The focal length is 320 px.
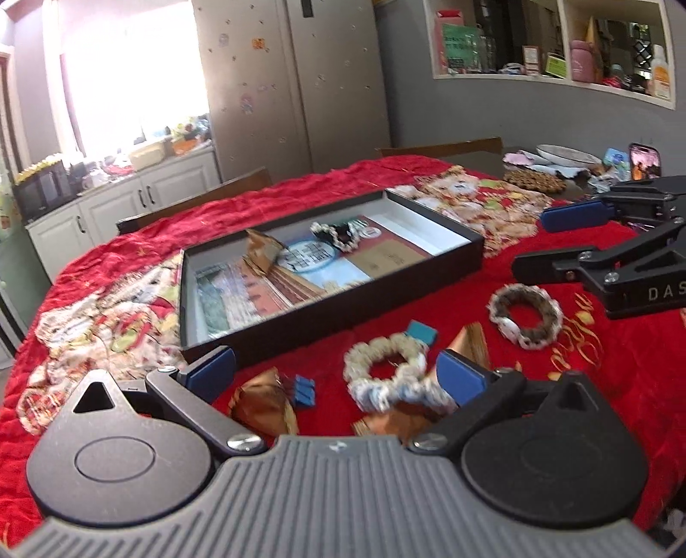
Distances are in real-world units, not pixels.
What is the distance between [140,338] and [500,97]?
130.5 centimetres

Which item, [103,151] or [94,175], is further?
[103,151]

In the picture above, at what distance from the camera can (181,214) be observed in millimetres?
629

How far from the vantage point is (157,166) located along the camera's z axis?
60.55 inches

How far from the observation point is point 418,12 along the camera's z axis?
111.9 centimetres

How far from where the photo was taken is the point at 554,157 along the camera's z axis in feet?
2.225

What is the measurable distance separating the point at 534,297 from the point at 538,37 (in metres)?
2.244

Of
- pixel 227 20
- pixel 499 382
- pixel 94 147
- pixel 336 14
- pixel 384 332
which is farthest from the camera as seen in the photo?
pixel 94 147

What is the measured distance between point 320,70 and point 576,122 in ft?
3.829

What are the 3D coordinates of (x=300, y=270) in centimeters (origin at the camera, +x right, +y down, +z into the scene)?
(-4.6, -0.3, 37.8)

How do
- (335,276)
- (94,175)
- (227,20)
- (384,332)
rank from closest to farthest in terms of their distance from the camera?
(384,332) < (335,276) < (227,20) < (94,175)

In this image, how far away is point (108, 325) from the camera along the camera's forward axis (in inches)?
13.29

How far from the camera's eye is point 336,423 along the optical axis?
0.208 metres

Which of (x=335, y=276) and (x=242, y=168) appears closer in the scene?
(x=335, y=276)

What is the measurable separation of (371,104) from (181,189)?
116.0 cm

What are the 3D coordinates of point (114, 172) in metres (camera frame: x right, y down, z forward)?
(-1.369, -0.611, 1.517)

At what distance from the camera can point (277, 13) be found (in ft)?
3.655

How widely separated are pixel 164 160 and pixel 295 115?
2.846ft

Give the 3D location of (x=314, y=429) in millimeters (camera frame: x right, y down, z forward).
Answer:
(-17, 110, 207)

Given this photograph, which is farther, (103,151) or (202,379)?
(103,151)

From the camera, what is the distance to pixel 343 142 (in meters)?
1.547

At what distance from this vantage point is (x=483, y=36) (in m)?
0.993

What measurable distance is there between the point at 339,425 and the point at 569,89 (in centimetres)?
110.9
